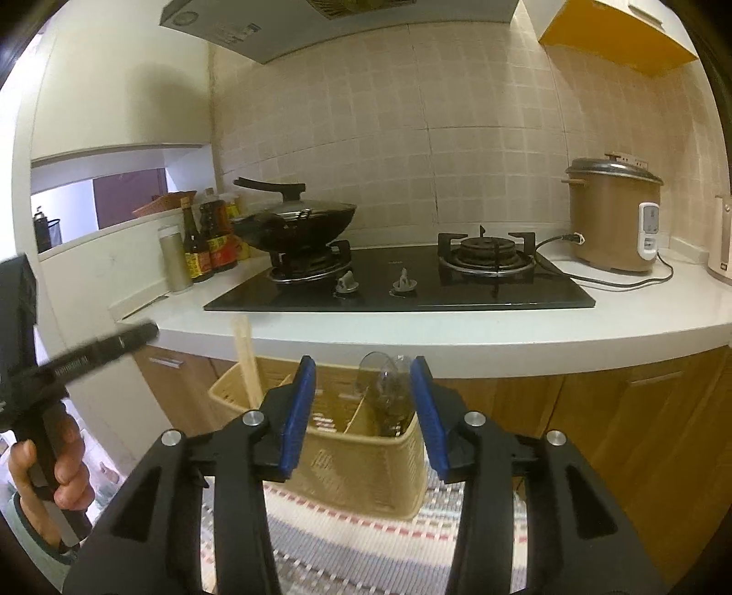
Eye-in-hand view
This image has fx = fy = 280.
Prompt: What's the camera's distance to the white counter at pixel (x=457, y=333)?
Options: 33 cm | 61 cm | 112 cm
Response: 33 cm

Prompt: Could you work out the distance between point (x=158, y=426) and the white counter at pixel (x=457, y=333)?
Options: 24 cm | 47 cm | 93 cm
Response: 93 cm

Prompt: Give an estimate of the distance between point (x=301, y=474) and point (x=263, y=476).
Options: 19 cm | 33 cm | 54 cm
Response: 19 cm

Prompt: Assess if point (x=301, y=474) is at a larger distance from the camera than point (x=400, y=231).
Options: Yes | No
Response: No

Prompt: So how far away from us is point (x=158, y=426) in this picture?
Options: 98 cm | 66 cm | 146 cm
Response: 66 cm

Prompt: the camera and point (x=263, y=476) less than 10 cm apart?
Options: No | Yes
Response: Yes

